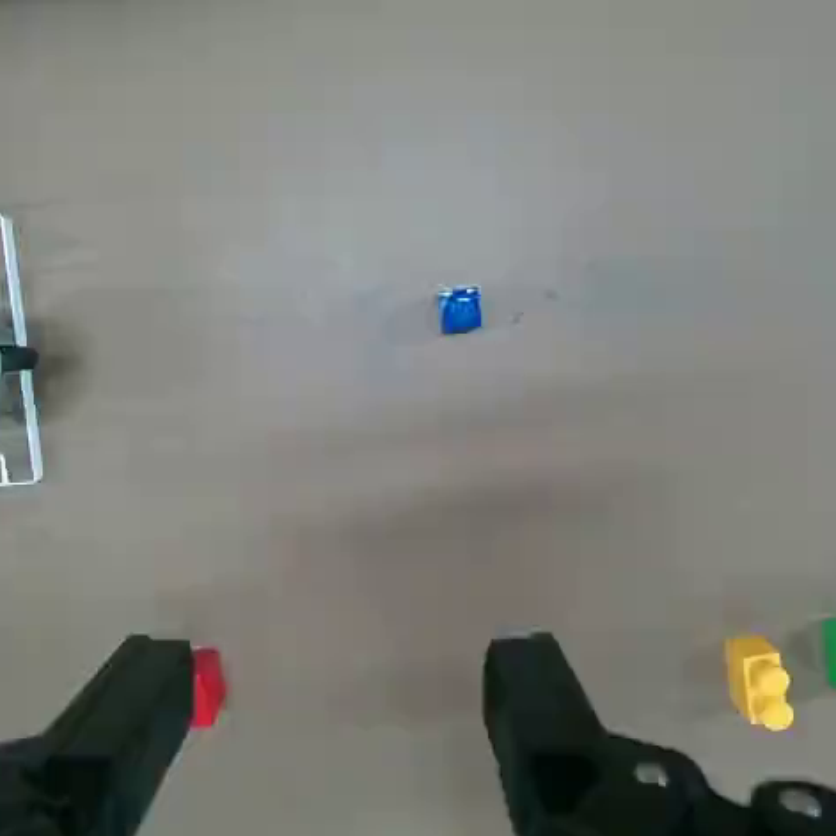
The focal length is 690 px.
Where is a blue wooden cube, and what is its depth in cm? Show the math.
Location: (458, 302)
Edge pixels: (458, 289), (462, 333)
Size in the image = sqrt((462 - 458)^2 + (333 - 289)^2) = 44 px
Actual size: about 3.4 cm
Depth = focal length * actual size / size in the image = 690 * 3.4 / 44 = 53.3 cm
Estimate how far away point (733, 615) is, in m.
0.614
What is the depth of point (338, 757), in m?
0.643
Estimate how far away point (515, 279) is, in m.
0.568
